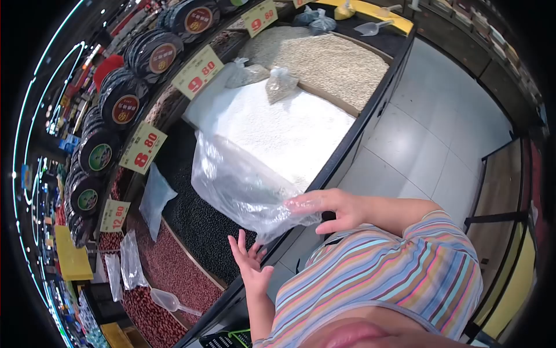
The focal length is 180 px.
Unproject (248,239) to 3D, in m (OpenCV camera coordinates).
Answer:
(-0.077, 0.140, 0.405)

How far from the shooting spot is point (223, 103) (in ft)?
2.214

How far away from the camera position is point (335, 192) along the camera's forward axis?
11.51 inches

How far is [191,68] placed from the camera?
21.15 inches

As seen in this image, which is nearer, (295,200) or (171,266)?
(295,200)

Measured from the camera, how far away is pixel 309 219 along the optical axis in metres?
0.357

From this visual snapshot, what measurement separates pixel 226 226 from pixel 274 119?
0.418m

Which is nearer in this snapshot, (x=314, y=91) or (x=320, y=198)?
(x=320, y=198)

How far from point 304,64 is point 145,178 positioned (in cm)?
93.8

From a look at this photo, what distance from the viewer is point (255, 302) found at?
0.325 metres

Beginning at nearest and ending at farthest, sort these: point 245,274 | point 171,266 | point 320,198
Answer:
point 320,198
point 245,274
point 171,266

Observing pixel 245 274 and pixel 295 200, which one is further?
pixel 245 274

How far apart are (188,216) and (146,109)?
0.452 meters

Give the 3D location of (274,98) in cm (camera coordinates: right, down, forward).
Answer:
(-2.6, -30.2, 61.4)

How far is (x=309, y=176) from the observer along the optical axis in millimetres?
584

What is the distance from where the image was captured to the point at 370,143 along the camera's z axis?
1.283 m

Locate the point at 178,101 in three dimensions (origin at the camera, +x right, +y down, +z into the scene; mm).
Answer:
(-546, -417, 766)

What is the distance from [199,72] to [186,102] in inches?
9.75

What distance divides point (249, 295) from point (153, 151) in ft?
2.191

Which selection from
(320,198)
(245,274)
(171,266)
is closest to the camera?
(320,198)

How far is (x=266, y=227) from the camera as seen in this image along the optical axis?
30.3 cm

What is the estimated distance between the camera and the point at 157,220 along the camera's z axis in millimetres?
642

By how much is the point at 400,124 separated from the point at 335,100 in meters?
1.093
